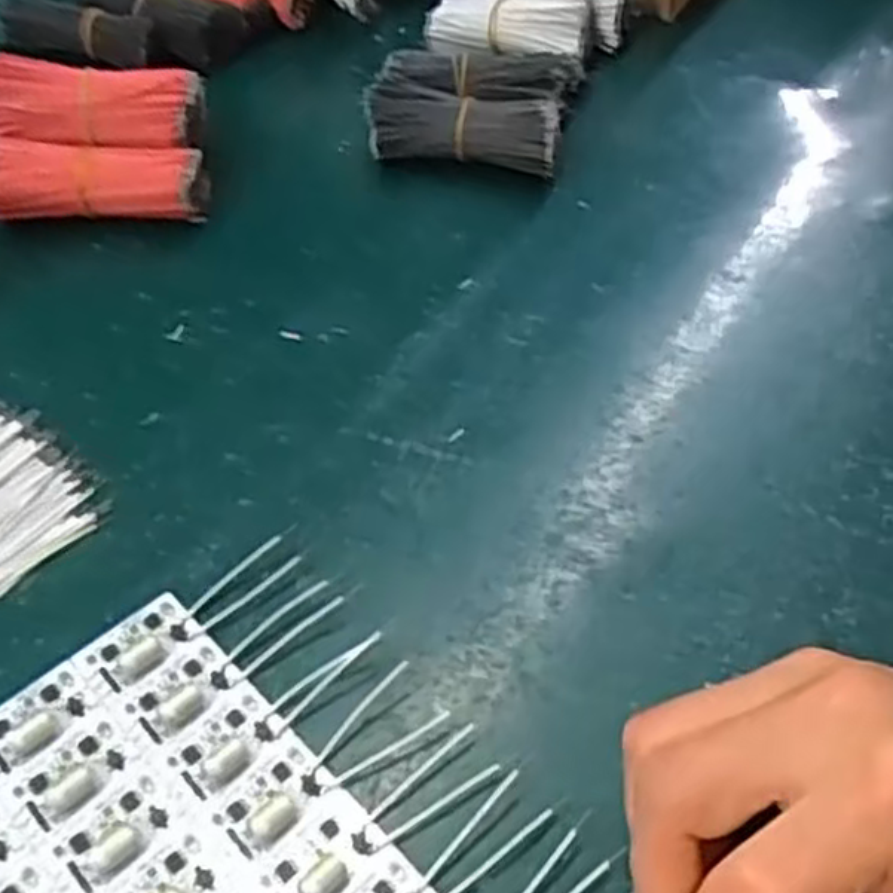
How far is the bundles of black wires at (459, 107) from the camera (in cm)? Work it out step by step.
Opposite edges: (365, 96), (565, 118)
True size ≈ 9.9 cm
Size in pixels = √((565 − 365)² + (118 − 96)²) = 201 px
Focal length ≈ 1020 px
Distance from the camera = focal length × true size / size in pixels = 1020 × 9.9 / 201 = 50.2 cm
